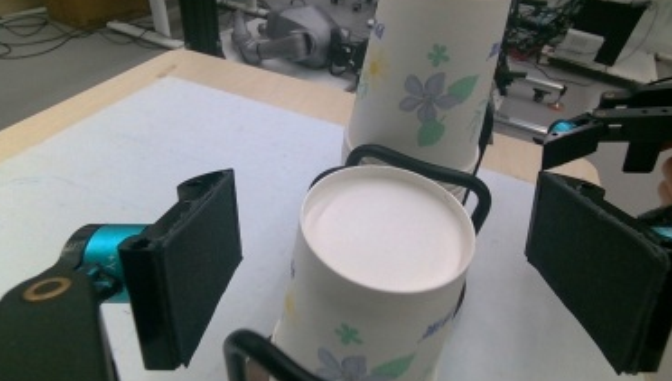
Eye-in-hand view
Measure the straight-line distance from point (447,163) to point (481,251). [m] 0.158 m
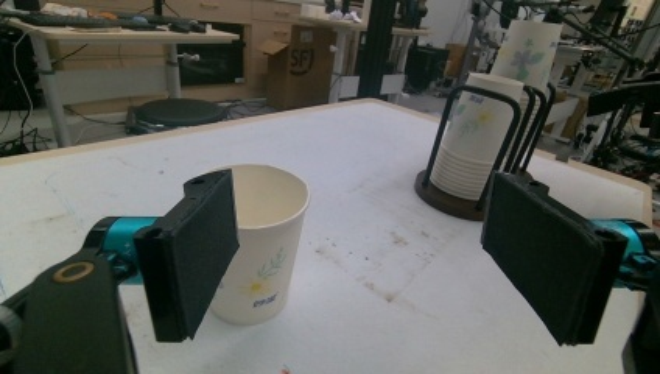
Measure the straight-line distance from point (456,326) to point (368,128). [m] 0.417 m
